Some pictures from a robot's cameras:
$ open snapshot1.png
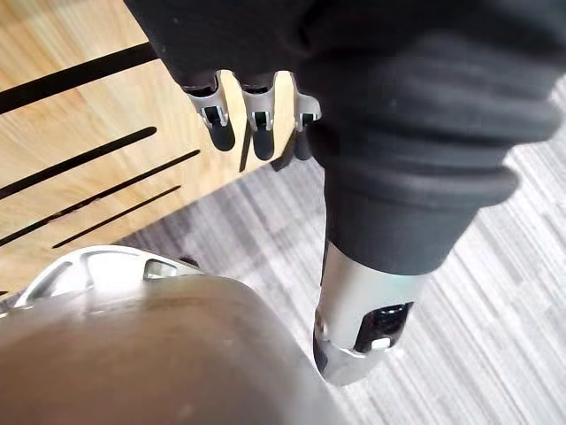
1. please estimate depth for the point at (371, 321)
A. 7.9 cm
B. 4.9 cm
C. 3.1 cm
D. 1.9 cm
A.
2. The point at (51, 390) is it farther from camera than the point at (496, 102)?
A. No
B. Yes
B.
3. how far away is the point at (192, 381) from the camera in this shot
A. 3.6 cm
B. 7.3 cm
B.
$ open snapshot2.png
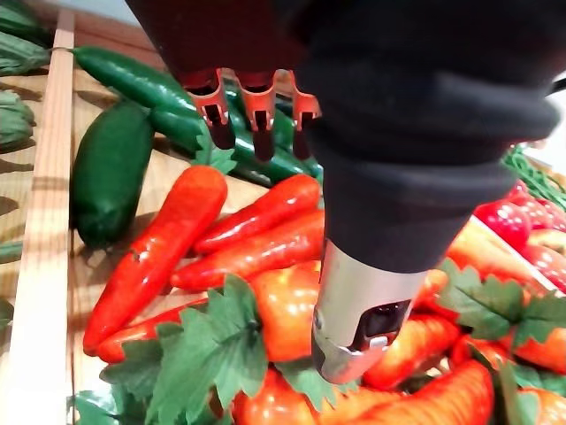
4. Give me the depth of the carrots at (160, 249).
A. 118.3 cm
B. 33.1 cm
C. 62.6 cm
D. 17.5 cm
D.
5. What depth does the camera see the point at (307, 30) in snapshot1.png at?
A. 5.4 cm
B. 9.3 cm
A.
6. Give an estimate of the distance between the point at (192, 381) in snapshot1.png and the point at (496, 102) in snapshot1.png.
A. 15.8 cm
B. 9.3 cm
B.
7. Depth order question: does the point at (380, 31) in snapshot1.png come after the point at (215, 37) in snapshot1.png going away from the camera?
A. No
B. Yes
A.
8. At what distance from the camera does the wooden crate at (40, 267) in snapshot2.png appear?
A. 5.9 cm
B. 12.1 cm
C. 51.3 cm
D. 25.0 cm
B.
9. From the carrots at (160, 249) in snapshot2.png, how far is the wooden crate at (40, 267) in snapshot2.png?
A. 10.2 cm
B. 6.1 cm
B.
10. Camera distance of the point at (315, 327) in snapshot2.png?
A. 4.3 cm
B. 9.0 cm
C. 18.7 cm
B.
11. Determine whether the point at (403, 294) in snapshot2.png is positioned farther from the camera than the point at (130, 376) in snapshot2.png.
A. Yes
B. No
B.
